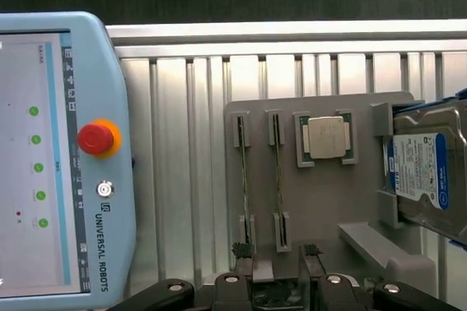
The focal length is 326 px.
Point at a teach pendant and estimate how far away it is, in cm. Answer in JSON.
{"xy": [58, 157], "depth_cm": 31.8}
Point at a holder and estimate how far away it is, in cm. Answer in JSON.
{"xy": [321, 199], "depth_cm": 35.4}
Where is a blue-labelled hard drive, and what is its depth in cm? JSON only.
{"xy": [437, 173], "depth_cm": 25.0}
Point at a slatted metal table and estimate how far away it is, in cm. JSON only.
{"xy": [181, 157], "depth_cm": 35.7}
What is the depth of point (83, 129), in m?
0.295
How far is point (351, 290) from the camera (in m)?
0.099
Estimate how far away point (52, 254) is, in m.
0.325
